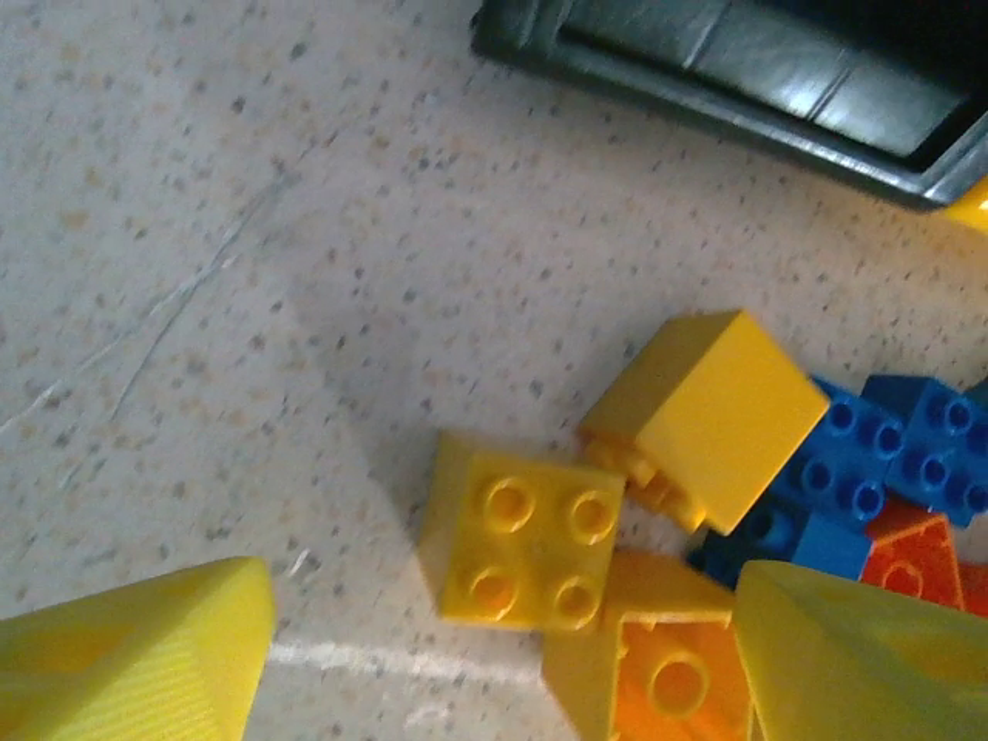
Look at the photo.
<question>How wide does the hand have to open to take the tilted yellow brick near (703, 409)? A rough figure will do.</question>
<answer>roughly 4 cm</answer>
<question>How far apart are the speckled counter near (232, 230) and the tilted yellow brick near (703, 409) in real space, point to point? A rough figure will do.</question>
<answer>roughly 11 cm</answer>
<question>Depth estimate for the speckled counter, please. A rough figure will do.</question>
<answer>roughly 13 cm</answer>
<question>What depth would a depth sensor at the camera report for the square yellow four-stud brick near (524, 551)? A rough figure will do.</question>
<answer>roughly 11 cm</answer>
